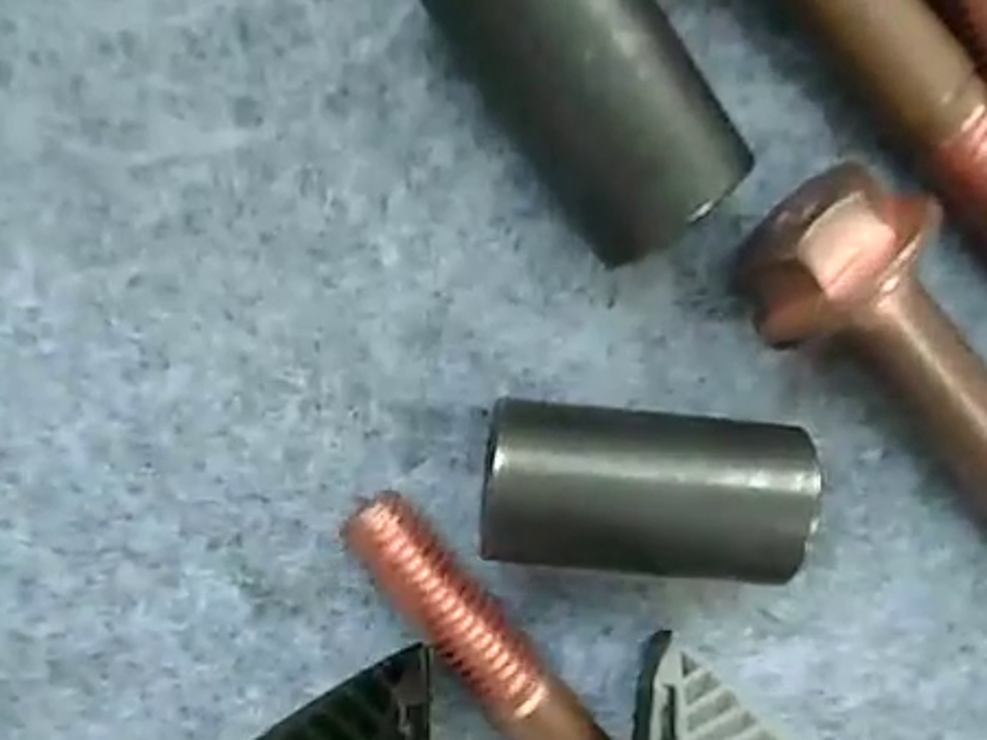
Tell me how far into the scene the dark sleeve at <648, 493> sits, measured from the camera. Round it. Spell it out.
Ten centimetres.
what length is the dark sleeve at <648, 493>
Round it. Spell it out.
Three centimetres.
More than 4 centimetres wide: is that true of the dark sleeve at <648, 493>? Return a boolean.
False
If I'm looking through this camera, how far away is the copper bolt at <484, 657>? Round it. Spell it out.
Ten centimetres.
